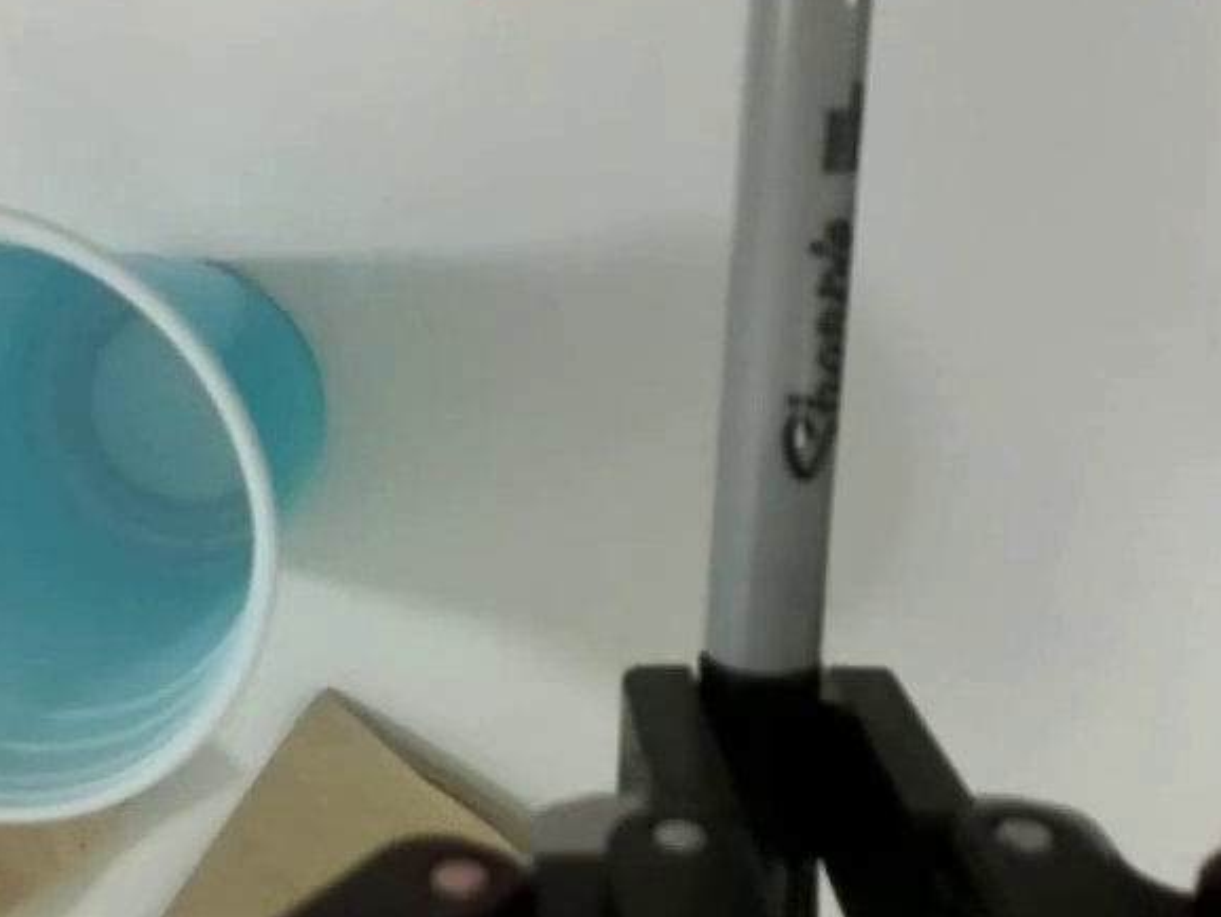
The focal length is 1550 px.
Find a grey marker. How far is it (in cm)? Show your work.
Pixel: (786, 432)
Endpoints: (733, 250), (851, 259)
Span in the image = sqrt((851 - 733)^2 + (259 - 250)^2) = 118 px
Actual span ≈ 1.1 cm
Distance from the camera = focal length * actual span / span in the image = 1550 * 1.1 / 118 = 14.4 cm
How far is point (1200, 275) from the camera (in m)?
0.315
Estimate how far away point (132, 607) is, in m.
0.314
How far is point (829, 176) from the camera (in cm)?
14.5
